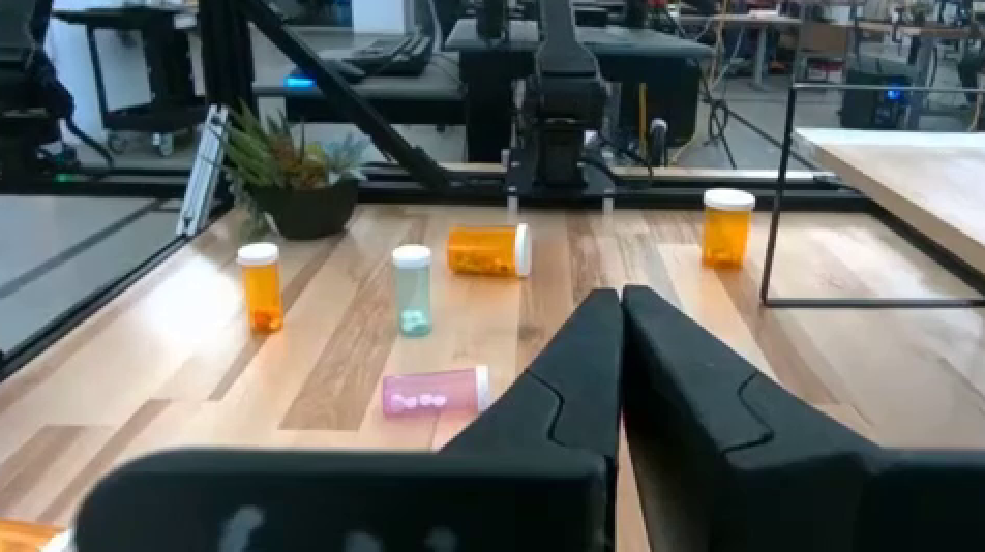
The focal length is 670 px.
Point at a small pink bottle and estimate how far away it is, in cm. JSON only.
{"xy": [445, 391], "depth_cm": 42.8}
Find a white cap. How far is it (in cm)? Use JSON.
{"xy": [725, 199], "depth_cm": 65.5}
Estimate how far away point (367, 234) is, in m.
0.70
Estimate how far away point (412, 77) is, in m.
1.87
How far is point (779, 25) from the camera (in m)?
4.04
